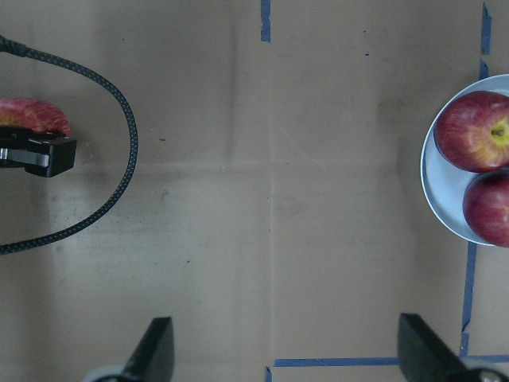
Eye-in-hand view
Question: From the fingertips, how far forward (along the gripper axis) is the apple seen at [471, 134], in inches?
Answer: Around 7.3 inches forward.

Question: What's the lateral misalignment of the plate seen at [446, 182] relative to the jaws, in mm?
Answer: Roughly 196 millimeters to the right for the plate seen at [446, 182].

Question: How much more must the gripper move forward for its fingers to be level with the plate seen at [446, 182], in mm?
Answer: 248 millimeters in the pointing direction.

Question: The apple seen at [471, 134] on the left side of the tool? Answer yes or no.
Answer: No

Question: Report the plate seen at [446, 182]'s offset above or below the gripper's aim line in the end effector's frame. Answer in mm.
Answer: The up/down offset of the plate seen at [446, 182] from the tool axis, in the tool frame, is 45 millimeters up.

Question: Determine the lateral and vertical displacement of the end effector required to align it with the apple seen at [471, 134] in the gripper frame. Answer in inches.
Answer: Aligning the claw with the apple seen at [471, 134] in the gripper's own frame takes 7.3 inches to the right and 3.7 inches up.

